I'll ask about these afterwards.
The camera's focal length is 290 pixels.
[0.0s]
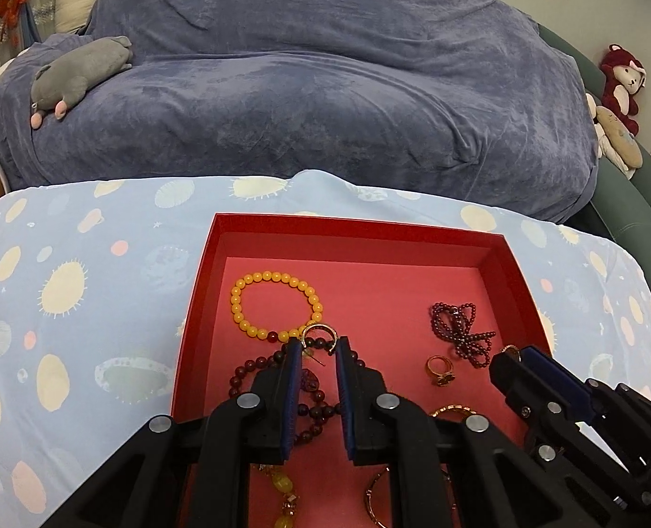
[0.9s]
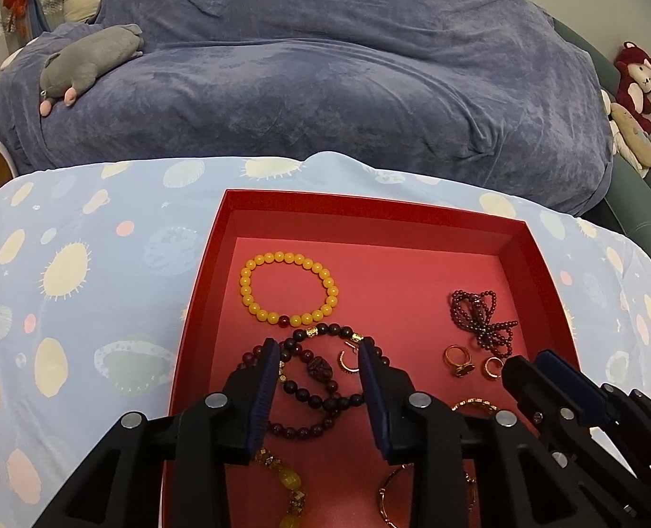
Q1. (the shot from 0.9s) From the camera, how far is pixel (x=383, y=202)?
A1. Approx. 195 millimetres

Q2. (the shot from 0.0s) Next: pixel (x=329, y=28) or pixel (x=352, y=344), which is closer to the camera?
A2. Pixel (x=352, y=344)

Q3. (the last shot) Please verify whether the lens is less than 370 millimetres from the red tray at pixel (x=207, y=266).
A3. Yes

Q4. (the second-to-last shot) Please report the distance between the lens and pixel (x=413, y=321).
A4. Approx. 218 millimetres

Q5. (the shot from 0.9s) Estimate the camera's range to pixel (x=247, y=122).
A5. Approx. 602 millimetres

